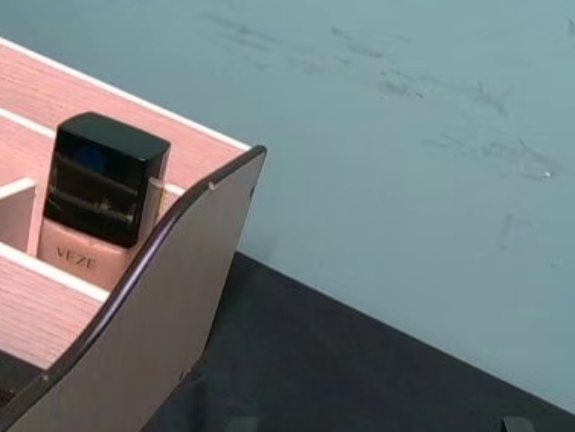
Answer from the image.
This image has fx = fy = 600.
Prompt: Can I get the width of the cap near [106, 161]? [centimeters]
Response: 4.2

